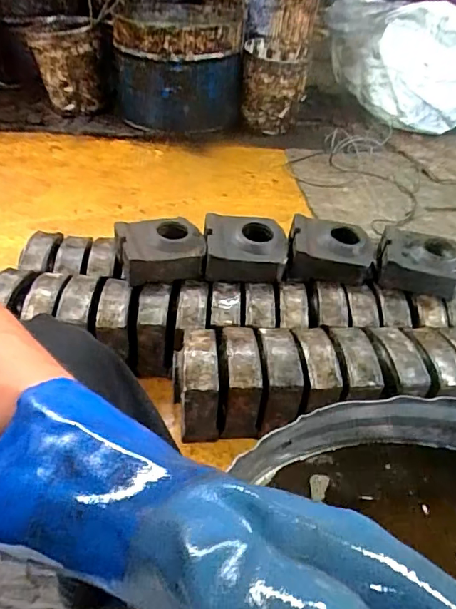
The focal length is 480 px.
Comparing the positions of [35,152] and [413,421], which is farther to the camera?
[35,152]

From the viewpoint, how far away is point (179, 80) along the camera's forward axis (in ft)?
6.870

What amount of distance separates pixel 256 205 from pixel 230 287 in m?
0.843

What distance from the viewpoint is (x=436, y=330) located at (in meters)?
1.032

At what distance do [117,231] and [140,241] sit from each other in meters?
0.079

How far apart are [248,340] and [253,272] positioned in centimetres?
19.2

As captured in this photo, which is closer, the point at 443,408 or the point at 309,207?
the point at 443,408

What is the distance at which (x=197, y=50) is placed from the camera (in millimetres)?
1979

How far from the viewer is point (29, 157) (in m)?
2.013

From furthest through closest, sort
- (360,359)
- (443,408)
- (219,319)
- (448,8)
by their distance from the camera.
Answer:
(448,8), (219,319), (360,359), (443,408)

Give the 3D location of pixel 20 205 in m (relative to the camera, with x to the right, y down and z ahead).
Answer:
(-0.716, -0.343, 1.647)

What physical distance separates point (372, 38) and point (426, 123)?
52.6cm

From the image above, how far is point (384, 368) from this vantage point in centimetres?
93.2

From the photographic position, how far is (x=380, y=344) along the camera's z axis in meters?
0.963

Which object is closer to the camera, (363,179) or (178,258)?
(178,258)

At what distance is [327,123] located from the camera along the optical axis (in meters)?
2.447

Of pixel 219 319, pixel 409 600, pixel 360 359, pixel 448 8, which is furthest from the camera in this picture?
pixel 448 8

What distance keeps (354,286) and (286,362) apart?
312 mm

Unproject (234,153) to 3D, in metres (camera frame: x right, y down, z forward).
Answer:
(0.030, -0.663, 2.101)

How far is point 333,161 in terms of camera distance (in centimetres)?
202.3

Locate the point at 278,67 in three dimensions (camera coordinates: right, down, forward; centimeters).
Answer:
(23.2, -109.3, 220.4)

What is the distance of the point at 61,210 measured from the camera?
1658 mm

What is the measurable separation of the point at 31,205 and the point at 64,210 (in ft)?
0.446
